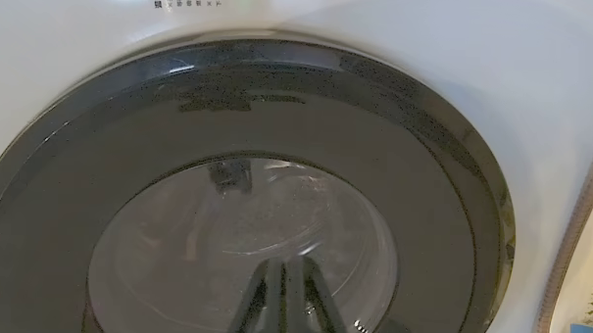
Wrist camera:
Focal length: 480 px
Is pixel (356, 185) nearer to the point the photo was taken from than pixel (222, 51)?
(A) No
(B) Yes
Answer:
A
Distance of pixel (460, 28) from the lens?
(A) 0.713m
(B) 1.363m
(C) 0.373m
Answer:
C
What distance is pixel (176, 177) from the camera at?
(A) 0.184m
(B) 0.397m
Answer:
B
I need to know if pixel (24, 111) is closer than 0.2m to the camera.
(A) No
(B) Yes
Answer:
A
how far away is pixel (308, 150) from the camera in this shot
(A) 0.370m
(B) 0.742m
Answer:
A
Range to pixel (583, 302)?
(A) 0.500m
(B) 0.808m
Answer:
A
